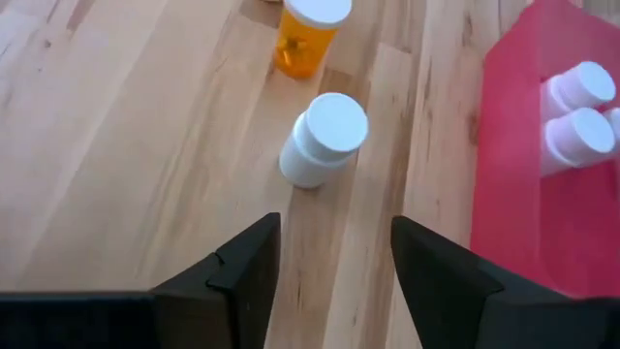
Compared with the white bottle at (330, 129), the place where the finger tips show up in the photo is lower.
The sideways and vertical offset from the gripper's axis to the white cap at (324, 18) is 0.3 cm to the left and 8.2 cm up.
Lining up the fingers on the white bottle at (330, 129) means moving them 0.0 cm to the left and 2.2 cm up.
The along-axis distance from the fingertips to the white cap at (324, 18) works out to 12.2 cm.
